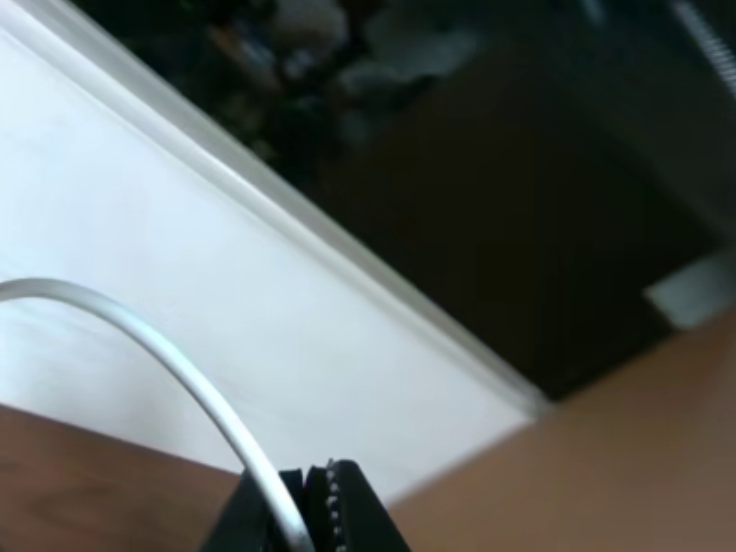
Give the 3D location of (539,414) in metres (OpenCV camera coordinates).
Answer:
(0.290, 0.237, 1.062)

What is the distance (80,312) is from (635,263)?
33.05 inches

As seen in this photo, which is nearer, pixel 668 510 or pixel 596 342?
pixel 668 510

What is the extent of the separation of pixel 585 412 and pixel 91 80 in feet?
2.969

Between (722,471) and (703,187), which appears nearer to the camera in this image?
(722,471)

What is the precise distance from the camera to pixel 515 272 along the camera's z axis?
3.147 feet

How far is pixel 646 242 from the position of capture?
0.996 metres

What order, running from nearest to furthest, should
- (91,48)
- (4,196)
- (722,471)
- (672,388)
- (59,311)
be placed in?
(91,48)
(4,196)
(59,311)
(722,471)
(672,388)

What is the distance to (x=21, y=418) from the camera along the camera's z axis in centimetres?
61.2

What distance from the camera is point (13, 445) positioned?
58.7 cm

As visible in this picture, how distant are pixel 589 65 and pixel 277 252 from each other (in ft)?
1.900

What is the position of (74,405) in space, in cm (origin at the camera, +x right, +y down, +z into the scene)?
(-33.3, 14.7, 64.7)

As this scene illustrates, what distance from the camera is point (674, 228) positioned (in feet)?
3.270

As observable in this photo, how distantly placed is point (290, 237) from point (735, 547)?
2.420ft

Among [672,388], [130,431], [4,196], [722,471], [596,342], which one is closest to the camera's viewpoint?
[4,196]

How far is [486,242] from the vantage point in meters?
0.929

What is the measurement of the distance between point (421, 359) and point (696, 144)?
1.804 ft

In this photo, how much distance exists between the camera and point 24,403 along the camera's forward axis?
61.6 cm

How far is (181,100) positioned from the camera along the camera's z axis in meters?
0.471

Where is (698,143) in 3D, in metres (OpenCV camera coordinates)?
(0.497, -0.202, 0.966)

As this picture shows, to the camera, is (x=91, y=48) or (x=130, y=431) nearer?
(x=91, y=48)

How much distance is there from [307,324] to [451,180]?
1.134 feet

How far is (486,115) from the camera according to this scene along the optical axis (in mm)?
879
